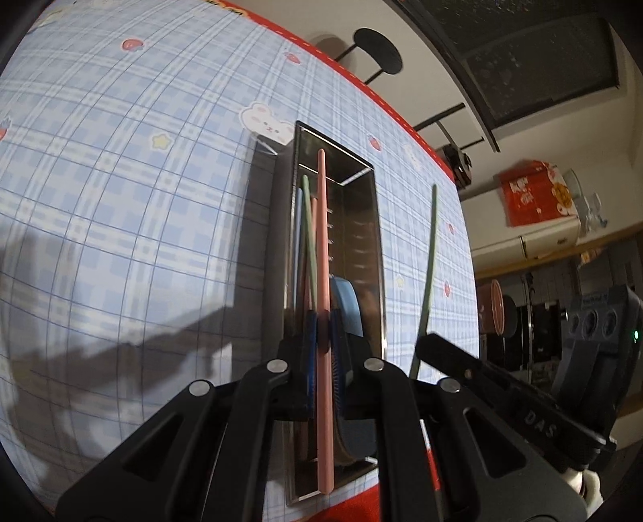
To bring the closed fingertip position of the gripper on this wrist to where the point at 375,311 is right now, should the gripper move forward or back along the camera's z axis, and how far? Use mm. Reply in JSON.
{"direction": "forward", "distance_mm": 66}

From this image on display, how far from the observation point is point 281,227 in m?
0.169

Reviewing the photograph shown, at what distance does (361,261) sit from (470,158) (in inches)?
69.68

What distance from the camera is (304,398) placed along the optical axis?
0.069 m

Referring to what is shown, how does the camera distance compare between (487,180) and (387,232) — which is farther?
(487,180)

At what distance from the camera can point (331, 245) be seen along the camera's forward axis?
0.750 feet

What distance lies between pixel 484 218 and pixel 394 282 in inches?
68.21

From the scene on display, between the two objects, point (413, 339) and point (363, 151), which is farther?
point (363, 151)

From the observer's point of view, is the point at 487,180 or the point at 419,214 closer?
the point at 419,214

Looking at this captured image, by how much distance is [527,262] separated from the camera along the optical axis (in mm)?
1534

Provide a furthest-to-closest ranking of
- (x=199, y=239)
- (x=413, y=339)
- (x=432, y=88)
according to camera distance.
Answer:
(x=432, y=88), (x=413, y=339), (x=199, y=239)

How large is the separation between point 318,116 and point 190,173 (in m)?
0.184

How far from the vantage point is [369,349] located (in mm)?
93

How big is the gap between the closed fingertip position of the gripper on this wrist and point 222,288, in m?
0.071

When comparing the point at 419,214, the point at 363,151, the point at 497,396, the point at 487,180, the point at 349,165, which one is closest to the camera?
the point at 497,396

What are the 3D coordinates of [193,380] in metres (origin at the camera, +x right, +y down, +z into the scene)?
(-0.080, 0.076, 0.124)

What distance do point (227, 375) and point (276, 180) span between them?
15.3 cm

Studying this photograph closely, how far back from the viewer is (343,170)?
238 millimetres

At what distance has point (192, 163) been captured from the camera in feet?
0.511

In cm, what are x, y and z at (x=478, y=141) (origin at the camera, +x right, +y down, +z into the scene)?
(105.0, -78.1, 127.8)

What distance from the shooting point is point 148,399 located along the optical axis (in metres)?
0.101

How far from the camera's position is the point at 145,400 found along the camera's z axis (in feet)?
0.328

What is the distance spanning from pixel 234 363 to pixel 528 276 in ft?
12.576

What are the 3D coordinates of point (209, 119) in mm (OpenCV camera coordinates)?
(-95, -117, 171)

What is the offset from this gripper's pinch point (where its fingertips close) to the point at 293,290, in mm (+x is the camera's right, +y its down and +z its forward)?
(-16, -16, 11)

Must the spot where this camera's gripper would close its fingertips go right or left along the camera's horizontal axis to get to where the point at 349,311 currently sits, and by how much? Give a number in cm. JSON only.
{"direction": "right", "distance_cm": 2.0}

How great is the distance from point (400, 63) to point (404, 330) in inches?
39.10
